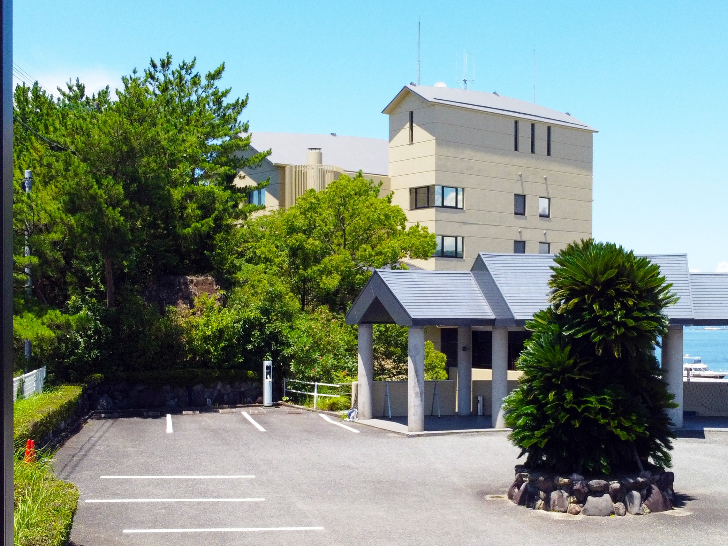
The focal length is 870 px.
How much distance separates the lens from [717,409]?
2632cm

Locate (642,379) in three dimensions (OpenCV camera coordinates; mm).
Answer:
(4604, 1763, 14530)

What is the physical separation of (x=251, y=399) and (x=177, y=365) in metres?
2.83

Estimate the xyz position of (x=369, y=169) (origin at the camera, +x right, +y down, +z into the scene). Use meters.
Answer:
(0.29, -5.98, 50.69)

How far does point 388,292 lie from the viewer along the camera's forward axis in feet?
74.1

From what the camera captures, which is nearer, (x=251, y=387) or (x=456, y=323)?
(x=456, y=323)

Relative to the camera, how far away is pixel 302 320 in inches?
1244

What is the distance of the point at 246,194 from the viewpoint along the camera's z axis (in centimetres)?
3756

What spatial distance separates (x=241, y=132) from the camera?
39.4 metres

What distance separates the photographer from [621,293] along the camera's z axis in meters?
14.1

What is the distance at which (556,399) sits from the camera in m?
14.1

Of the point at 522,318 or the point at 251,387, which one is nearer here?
the point at 522,318

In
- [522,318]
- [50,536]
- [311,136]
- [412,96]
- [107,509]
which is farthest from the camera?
[311,136]

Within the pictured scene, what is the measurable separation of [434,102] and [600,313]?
29.3 meters

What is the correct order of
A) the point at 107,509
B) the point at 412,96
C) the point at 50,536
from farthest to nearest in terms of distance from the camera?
the point at 412,96
the point at 107,509
the point at 50,536

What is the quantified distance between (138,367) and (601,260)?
61.6 ft

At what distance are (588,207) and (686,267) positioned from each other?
83.3ft

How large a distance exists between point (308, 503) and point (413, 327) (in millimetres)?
8815

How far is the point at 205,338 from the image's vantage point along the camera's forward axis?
98.0ft

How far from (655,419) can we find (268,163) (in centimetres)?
3637

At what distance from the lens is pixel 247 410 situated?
91.6 feet

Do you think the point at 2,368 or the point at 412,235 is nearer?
the point at 2,368

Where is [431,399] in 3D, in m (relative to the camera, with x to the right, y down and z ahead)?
(2.01, 3.80, 26.07)
